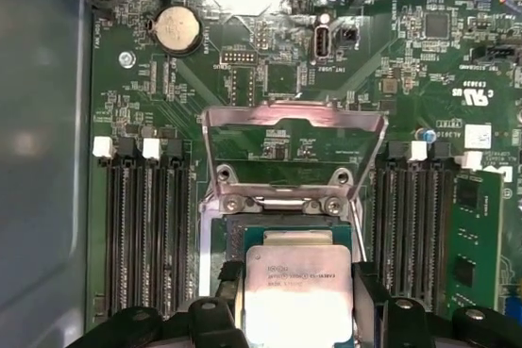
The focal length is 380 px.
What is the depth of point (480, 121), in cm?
18.2
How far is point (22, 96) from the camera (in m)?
0.128
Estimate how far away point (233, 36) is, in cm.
17.6
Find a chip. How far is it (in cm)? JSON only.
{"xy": [435, 22], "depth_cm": 18.0}
